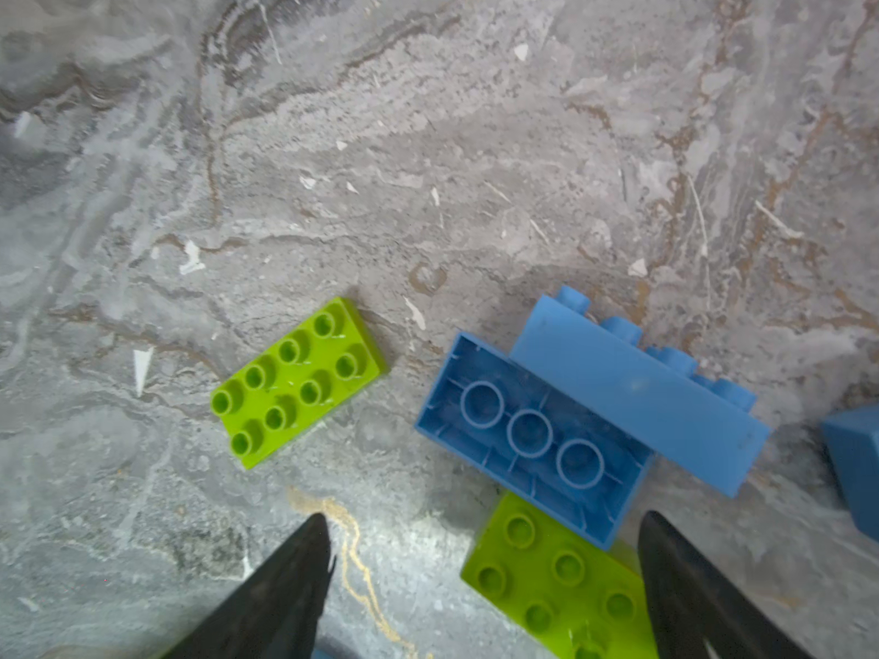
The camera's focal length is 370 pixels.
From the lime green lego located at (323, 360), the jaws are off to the right as seen in the photo.
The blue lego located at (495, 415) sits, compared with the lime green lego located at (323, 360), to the right in the photo.
